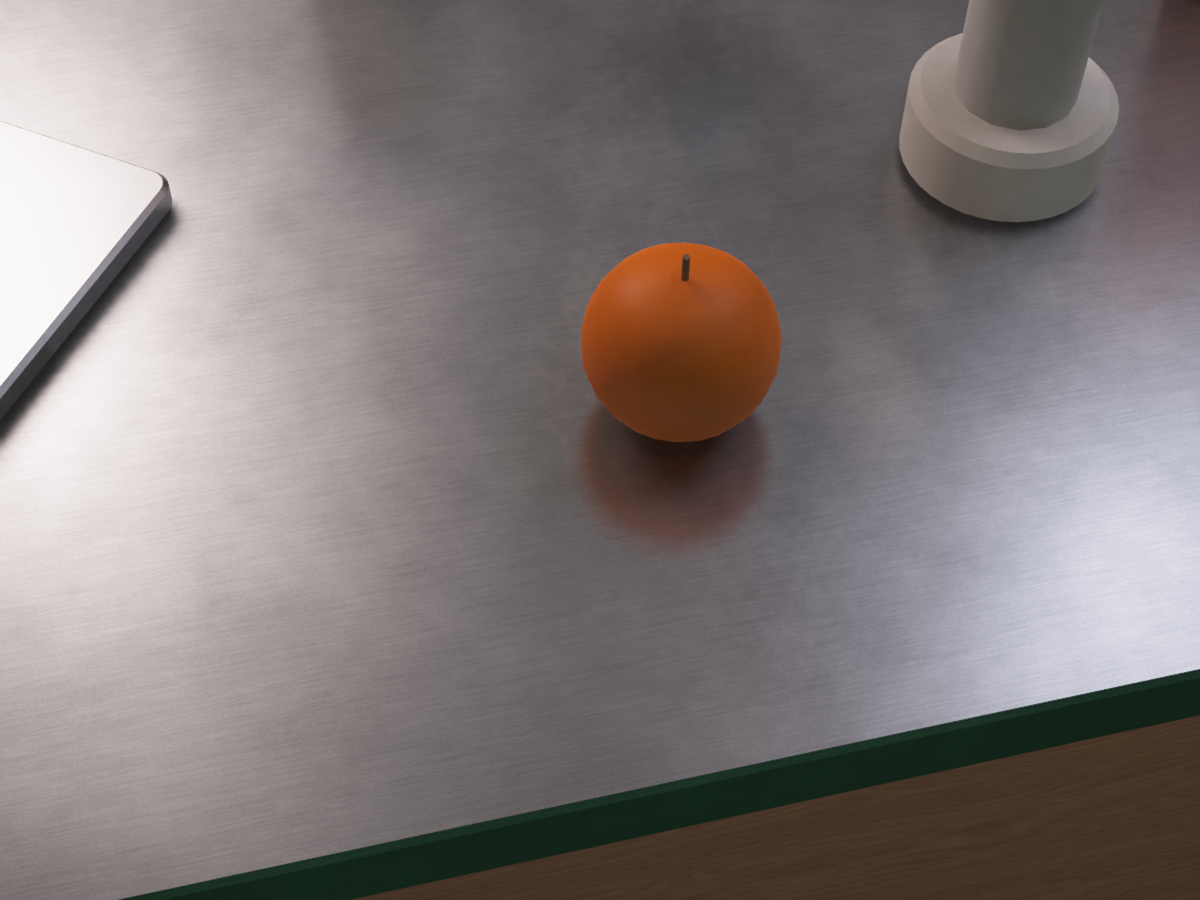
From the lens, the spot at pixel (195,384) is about 68.2cm away.
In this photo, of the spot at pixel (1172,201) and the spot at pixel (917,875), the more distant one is the spot at pixel (917,875).
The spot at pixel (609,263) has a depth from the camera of 72.0cm.
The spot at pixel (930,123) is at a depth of 72.0cm.
